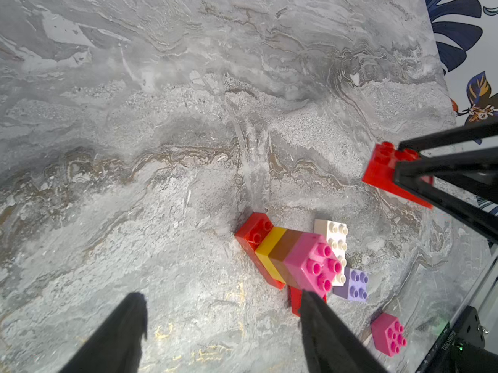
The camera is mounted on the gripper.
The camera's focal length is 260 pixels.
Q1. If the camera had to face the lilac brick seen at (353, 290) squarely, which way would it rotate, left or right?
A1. right

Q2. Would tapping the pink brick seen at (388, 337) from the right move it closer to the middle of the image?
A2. yes

